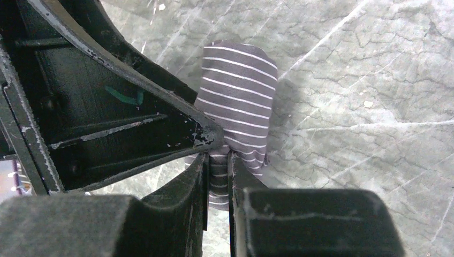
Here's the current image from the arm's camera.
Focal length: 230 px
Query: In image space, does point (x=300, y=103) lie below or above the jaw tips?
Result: above
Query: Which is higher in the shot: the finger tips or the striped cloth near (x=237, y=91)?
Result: the striped cloth near (x=237, y=91)
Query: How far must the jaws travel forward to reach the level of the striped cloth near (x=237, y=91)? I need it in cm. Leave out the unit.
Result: 1.9
